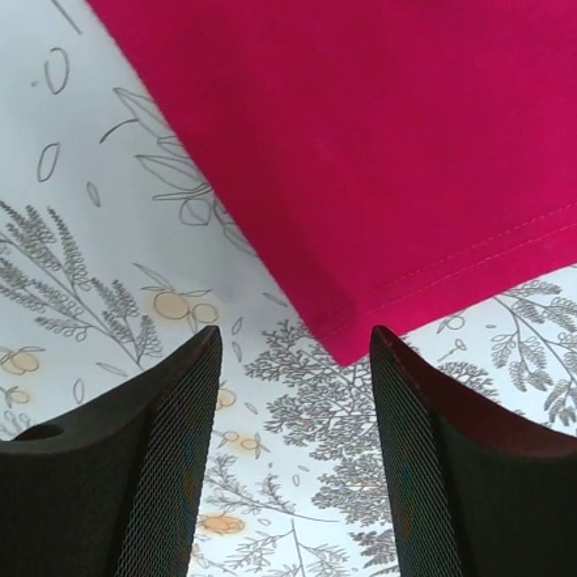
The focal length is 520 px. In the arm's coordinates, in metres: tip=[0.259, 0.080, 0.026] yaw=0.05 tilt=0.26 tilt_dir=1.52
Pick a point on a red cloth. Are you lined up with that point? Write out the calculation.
Red cloth: at (427, 128)
Spot straight below the gripper: (293, 299)
Gap right in the image ~ 0.034 m
Gap up in the image ~ 0.055 m
Image right, in the arm's axes = (cos(yaw), sin(yaw)) = (cos(0.05), sin(0.05)) = (0.999, 0.050)
Image up, in the arm's axes = (-sin(yaw), cos(yaw)) = (-0.050, 0.999)
Move = gap right * image right + gap up * image up = 0.034 * (0.999, 0.050) + 0.055 * (-0.050, 0.999) = (0.031, 0.057) m
Goal = tip + move = (0.259, 0.080) + (0.031, 0.057) = (0.290, 0.137) m
Distance to move = sqrt(0.031**2 + 0.057**2) = 0.065 m
Lined up (within 0.02 m)? 0.065 >= 0.02, so no
